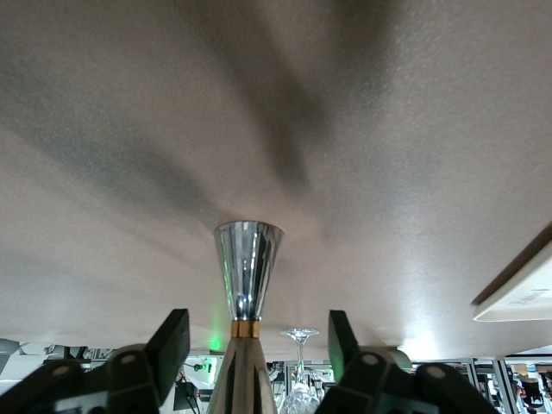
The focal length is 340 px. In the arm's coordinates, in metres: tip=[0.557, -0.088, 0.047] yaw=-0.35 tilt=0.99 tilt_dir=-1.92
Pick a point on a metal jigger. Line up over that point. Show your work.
Metal jigger: pixel (246, 243)
Going straight down, the gripper lands at: (257, 337)
Gap right in the image ≈ -0.006 m
Gap up in the image ≈ 0.011 m
Image right, in the arm's axes = (cos(yaw), sin(yaw)) = (cos(-0.35), sin(-0.35)) = (0.939, -0.343)
Image up, in the arm's axes = (-sin(yaw), cos(yaw)) = (0.343, 0.939)
Move = gap right × image right + gap up × image up = -0.006 × (0.939, -0.343) + 0.011 × (0.343, 0.939) = (-0.002, 0.012) m
Target = tip + move = (0.557, -0.088) + (-0.002, 0.012) = (0.555, -0.076) m
Distance to move = √((-0.002)² + 0.012²) = 0.012 m
Already lined up (within 0.02 m)? 0.012 < 0.02, so yes
